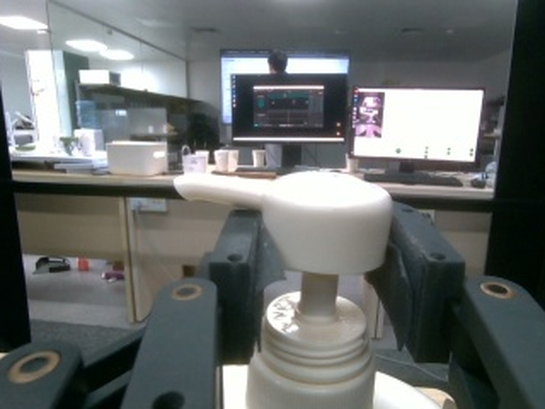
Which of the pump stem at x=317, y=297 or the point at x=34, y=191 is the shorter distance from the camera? The pump stem at x=317, y=297 is closer.
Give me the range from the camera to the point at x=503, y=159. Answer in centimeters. Close to 111.7 cm.
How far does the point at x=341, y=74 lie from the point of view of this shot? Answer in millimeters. Approximately 1873 mm.
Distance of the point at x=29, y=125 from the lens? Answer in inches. The camera is 189.7 in from the point at x=29, y=125.
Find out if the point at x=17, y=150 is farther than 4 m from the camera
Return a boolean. False
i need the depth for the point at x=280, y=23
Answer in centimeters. 414.1 cm from the camera.
